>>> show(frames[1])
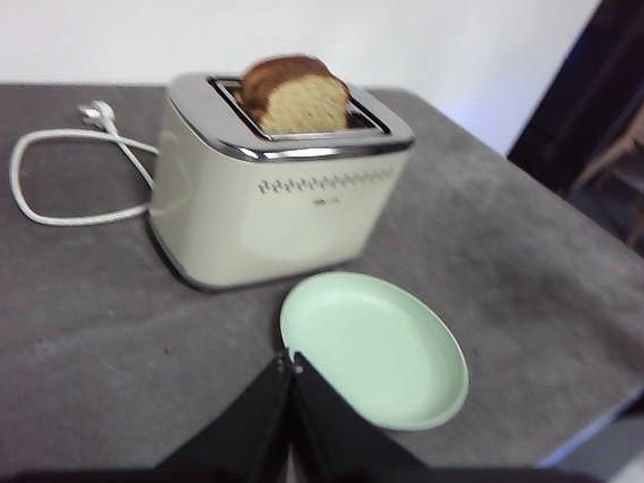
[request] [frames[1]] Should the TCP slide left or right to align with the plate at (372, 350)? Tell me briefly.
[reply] My answer: right.
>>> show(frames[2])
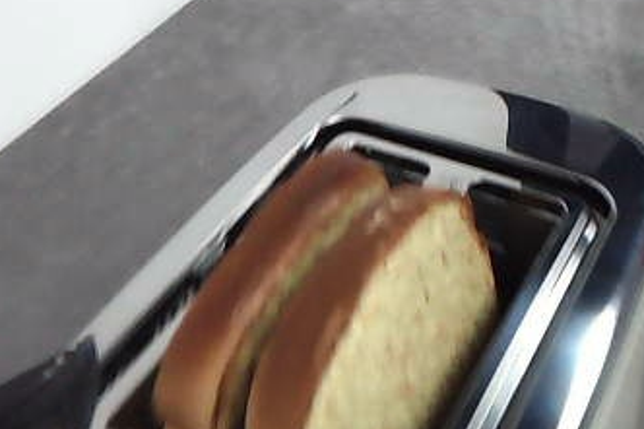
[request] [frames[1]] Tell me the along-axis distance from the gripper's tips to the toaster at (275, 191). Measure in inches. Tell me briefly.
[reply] 13.9 inches along the approach axis.
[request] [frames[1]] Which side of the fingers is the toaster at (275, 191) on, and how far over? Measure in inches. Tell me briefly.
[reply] Probably 0.5 inches left.
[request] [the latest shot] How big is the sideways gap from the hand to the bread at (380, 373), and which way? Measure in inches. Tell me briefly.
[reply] That's 0.2 inches left.
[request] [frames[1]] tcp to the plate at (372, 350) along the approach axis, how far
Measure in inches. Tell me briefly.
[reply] 14.5 inches forward.
